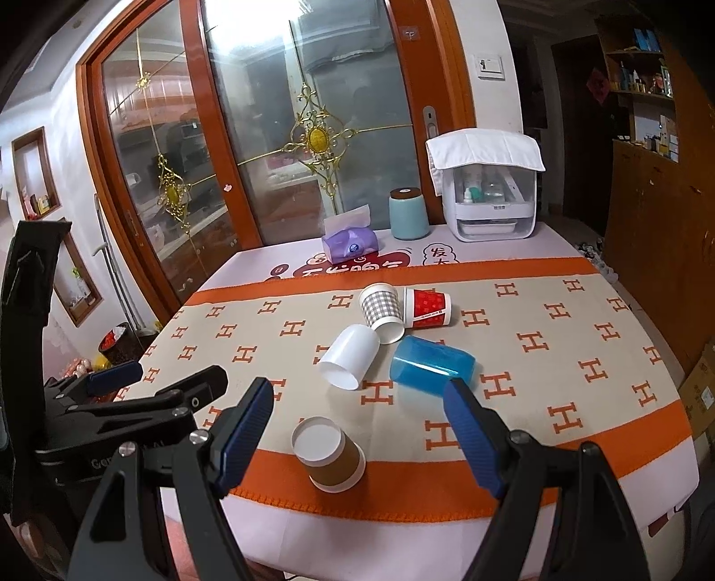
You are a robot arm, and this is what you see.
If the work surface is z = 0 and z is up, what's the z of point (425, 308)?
It's 5cm up.
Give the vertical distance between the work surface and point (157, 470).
It's 26cm up.
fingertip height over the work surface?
The tips are 22cm up.
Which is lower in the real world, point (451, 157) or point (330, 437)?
It's point (330, 437).
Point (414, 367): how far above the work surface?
It's 5cm up.
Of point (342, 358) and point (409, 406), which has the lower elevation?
Point (409, 406) is lower.
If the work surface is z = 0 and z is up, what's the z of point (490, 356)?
Its height is 0cm.
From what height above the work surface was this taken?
The camera is at 32cm.
